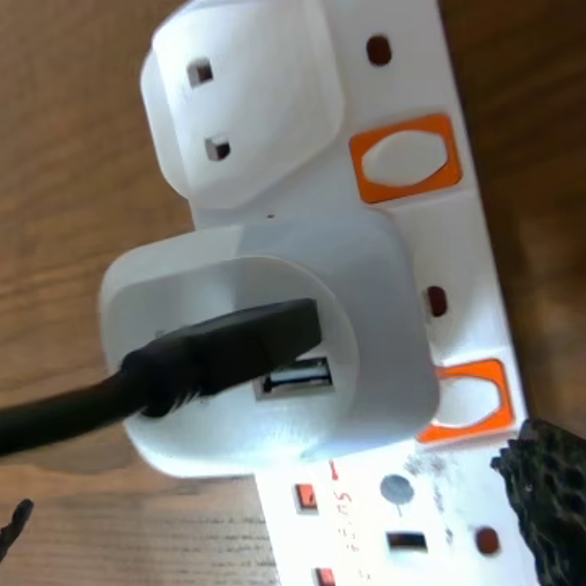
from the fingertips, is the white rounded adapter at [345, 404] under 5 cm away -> yes
